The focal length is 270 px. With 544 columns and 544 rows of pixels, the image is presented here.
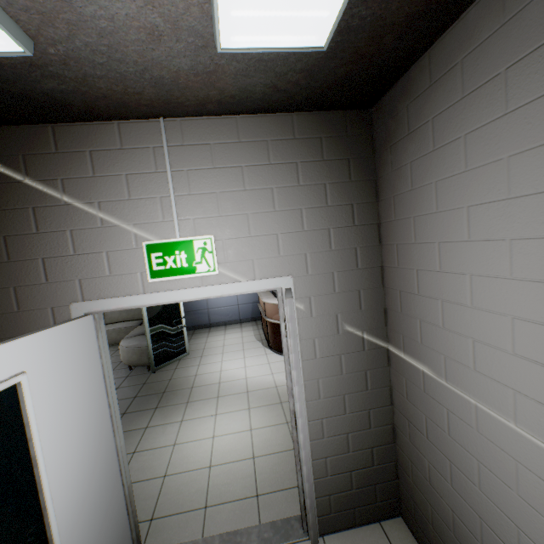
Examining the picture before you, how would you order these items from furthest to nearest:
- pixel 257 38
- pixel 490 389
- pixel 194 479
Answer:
pixel 194 479 > pixel 490 389 > pixel 257 38

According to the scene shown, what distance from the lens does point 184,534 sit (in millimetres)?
2387

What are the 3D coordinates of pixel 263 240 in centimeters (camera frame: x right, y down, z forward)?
(-7, -23, 200)

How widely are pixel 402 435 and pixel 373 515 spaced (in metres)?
0.80

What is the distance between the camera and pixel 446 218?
1.45 meters

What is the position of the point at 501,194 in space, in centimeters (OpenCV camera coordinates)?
(97, -33, 114)

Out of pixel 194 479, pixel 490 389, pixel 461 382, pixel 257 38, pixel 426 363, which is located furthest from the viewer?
pixel 194 479

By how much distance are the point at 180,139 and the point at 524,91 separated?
180cm

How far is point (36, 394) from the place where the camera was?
56.2 inches

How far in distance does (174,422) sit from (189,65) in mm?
4318

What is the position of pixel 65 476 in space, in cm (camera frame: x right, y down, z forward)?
(-117, 116, 154)

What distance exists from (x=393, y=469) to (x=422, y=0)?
306 cm

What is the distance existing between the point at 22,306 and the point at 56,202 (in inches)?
28.7

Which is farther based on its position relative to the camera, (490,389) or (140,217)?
(140,217)

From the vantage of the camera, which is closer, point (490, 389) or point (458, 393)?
point (490, 389)

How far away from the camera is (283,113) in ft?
6.40

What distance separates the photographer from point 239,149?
75.9 inches

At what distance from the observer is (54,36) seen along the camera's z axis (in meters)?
1.10

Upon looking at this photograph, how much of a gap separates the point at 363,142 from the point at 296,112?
548 millimetres

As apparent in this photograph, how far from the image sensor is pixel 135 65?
131cm

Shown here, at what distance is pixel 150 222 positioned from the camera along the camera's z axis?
1884 millimetres

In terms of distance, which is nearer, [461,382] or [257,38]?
[257,38]

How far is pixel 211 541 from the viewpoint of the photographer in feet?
7.54
